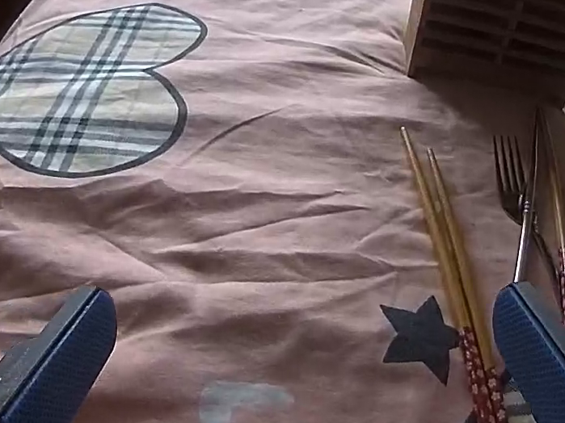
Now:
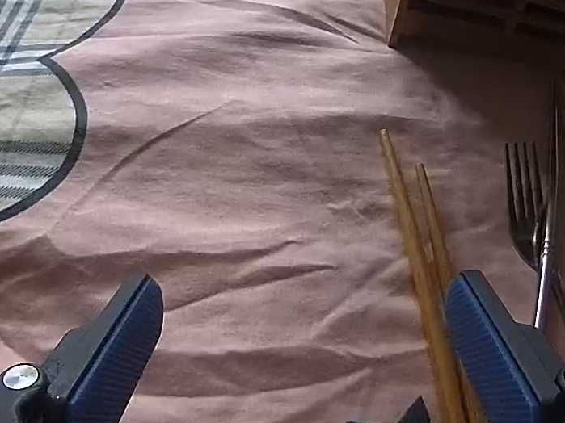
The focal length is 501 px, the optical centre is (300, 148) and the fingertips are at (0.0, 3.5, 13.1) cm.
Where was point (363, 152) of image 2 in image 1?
[388, 141]
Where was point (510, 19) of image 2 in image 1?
[498, 53]
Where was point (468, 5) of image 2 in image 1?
[466, 42]
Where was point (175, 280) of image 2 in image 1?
[257, 210]
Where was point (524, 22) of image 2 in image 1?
[509, 54]
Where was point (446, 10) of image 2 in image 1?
[450, 46]
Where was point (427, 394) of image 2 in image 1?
[438, 294]
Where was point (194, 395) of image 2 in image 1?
[270, 280]
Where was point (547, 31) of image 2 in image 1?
[528, 62]
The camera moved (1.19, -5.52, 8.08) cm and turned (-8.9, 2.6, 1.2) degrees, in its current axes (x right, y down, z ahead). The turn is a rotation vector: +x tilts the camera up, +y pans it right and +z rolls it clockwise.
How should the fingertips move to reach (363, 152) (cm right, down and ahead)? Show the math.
Same point in image 1: (388, 141)
Lens distortion: small
Corrected for the turn = (388, 141) rotated by (8.9, -2.6, -1.2) degrees = (365, 61)
Parallax in y = 61 - 152 = -91 px
Pixels from centre = 61 - 148 = -87 px
Depth = (focal length * move down - pixels from centre * move ahead) / parallax = (501 * (-5.52) - (-87) * 8.08) / (-91) = (-2765.52 - (-702.96)) / (-91) = -2062.56 / (-91) = 22.7 cm
Right of the camera = (x - centre x) * depth / focal length = (363 - 300) * 22.7 / 501 = 2.9 cm
Down from the camera = (y - centre y) * depth / focal length = (152 - 148) * 22.7 / 501 = 0.2 cm
Offset = (right, down, depth) - fingertips = (2.9, 0.2, 22.7) - (0.0, 3.5, 13.1) = (2.9, -3.3, 9.6) cm
Would the fingertips close on that exact spot? no
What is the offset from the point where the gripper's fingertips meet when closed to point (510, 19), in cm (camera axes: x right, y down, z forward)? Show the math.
Same point in image 1: (498, 53)
Lens distortion: significant, but it mostly cancels in the depth
Corrected for the turn = (498, 53) rotated by (8.9, -2.6, -1.2) degrees = (477, -32)
Parallax in y = -32 - 19 = -51 px
Pixels from centre = -32 - 148 = -180 px
Depth = (focal length * move down - pixels from centre * move ahead) / parallax = (501 * (-5.52) - (-180) * 8.08) / (-51) = (-2765.52 - (-1454.4)) / (-51) = -1311.12 / (-51) = 25.7 cm
Right of the camera ≈ 11.8 cm
Down from the camera ≈ -7.2 cm
Offset = (right, down, depth) - fingertips = (11.8, -7.2, 25.7) - (0.0, 3.5, 13.1) = (11.8, -10.7, 12.6) cm
Would the fingertips close on that exact spot? no
